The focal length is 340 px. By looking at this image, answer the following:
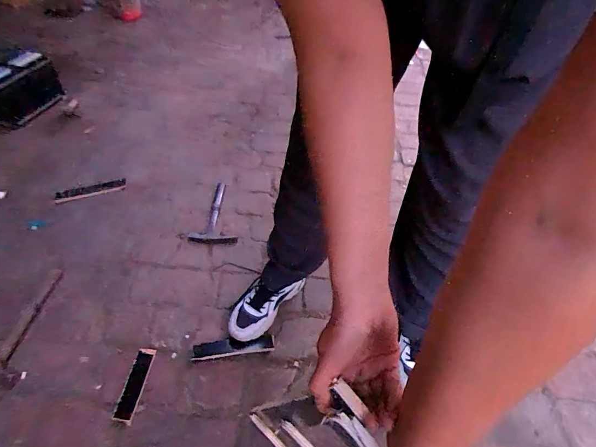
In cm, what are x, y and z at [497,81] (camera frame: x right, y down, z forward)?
(25.2, -18.0, 45.3)

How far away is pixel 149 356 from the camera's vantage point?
0.818 meters

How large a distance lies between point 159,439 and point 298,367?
34.2 centimetres

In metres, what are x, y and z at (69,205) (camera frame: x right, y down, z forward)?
(-0.760, -0.060, 1.092)

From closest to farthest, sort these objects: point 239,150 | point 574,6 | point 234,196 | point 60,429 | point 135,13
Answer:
point 574,6
point 60,429
point 234,196
point 239,150
point 135,13

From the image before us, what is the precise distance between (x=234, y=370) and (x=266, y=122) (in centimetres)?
106.5

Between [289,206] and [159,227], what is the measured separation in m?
0.514

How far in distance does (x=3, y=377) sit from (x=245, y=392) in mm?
572

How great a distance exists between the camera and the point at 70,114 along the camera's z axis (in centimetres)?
146.2

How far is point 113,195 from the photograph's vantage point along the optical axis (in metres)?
1.152

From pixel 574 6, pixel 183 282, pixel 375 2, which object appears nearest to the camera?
pixel 375 2

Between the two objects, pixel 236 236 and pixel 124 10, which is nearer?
pixel 236 236

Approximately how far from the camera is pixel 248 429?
2.474 ft

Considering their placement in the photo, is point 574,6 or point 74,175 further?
point 74,175

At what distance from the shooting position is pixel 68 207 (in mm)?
1084

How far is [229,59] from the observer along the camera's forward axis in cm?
211.8

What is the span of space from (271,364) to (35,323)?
0.637 m

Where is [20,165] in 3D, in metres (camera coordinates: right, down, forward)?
(-1.025, -0.212, 1.200)

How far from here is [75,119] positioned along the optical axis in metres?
1.468

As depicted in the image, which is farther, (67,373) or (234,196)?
(234,196)

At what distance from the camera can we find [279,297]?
2.897 ft

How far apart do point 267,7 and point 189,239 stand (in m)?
1.905

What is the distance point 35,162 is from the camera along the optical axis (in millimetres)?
1238
